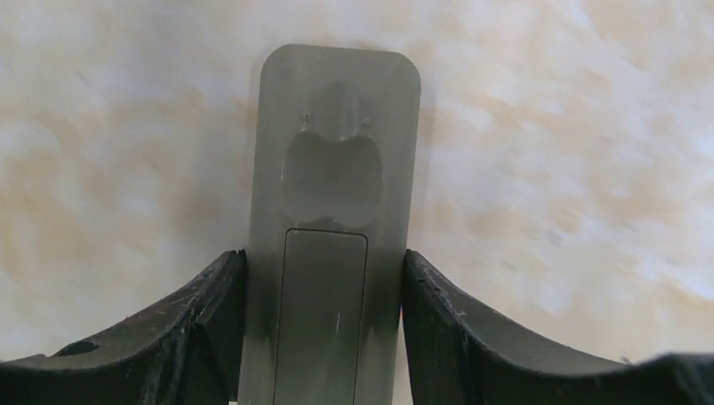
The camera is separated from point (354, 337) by thirteen centimetres.
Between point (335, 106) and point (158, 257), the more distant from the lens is point (158, 257).
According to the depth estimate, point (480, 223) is sixteen centimetres from the camera.
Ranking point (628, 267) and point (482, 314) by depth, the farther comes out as point (628, 267).
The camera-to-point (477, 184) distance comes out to sixteen centimetres.
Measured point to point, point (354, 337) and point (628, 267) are eleven centimetres apart.
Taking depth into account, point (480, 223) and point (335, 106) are seven centimetres apart.
